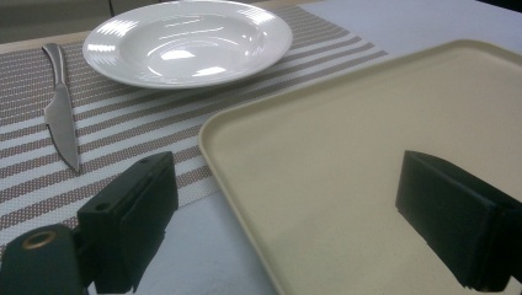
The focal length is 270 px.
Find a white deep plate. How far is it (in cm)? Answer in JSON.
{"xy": [180, 44], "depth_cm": 32.2}
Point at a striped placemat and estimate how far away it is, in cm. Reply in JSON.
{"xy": [137, 122], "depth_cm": 23.2}
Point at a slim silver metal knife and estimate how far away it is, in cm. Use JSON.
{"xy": [58, 108], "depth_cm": 23.9}
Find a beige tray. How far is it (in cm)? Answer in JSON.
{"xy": [303, 150], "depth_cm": 21.2}
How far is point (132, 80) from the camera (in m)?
0.218
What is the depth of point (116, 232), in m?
0.059
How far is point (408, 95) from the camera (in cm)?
26.7
